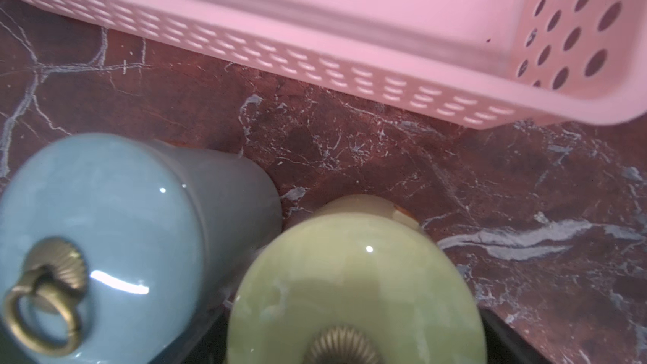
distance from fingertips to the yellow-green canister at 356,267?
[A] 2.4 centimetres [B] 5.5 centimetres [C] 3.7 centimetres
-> C
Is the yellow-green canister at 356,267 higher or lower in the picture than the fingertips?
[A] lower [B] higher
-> B
